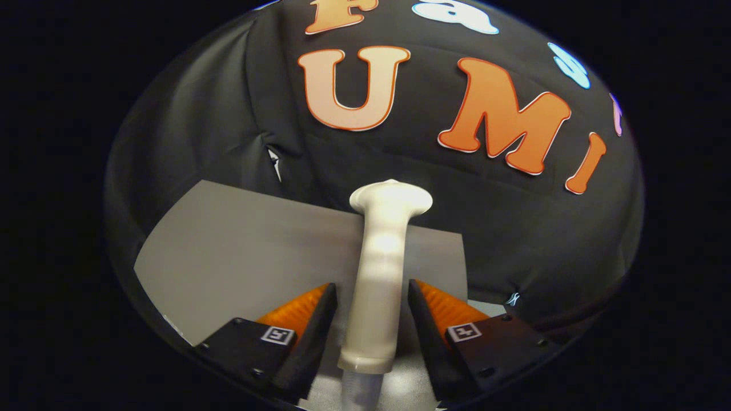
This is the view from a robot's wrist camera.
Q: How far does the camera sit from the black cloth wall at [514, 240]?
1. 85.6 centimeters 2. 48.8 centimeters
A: 2. 48.8 centimeters
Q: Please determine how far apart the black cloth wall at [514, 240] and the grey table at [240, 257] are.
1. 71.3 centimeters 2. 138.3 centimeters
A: 1. 71.3 centimeters
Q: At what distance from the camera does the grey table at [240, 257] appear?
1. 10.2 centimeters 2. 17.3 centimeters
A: 2. 17.3 centimeters
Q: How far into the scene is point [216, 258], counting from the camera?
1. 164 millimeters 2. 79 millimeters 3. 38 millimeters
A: 1. 164 millimeters
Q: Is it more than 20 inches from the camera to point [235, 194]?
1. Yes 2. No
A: 2. No
